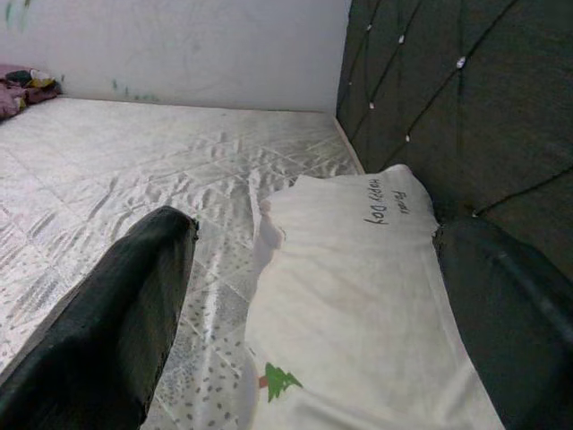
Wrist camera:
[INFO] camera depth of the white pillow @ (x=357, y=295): 40.7 centimetres.
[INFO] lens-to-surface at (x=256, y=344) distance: 42.3 centimetres.
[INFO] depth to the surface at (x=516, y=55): 46.4 centimetres.
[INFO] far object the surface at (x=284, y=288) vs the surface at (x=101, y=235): The surface at (x=101, y=235).
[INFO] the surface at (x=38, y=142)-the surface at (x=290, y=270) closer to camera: The surface at (x=290, y=270).
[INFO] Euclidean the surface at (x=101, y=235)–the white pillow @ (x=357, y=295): 54.8 centimetres.
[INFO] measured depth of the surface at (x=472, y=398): 31.0 centimetres.
